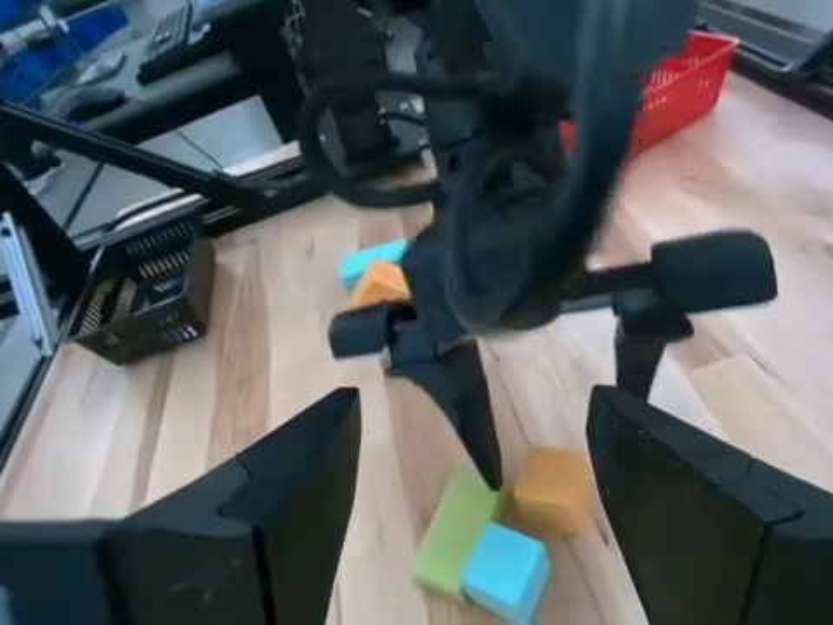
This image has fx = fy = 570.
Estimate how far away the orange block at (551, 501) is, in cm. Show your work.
Real size ≈ 4.2 cm
Edge pixels: (549, 532), (557, 448)
Size in pixels = √((557 − 549)² + (532 − 448)²) = 84 px
Distance from the camera = focal length × real size ÷ size in pixels = 570 × 4.2 ÷ 84 = 28.5 cm
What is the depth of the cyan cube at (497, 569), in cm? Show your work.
Real size ≈ 3.6 cm
Edge pixels: (468, 557), (542, 589)
Size in pixels = √((542 − 468)² + (589 − 557)²) = 81 px
Distance from the camera = focal length × real size ÷ size in pixels = 570 × 3.6 ÷ 81 = 25.3 cm
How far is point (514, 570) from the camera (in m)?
0.247
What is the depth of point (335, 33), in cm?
49.3
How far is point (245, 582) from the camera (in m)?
0.055
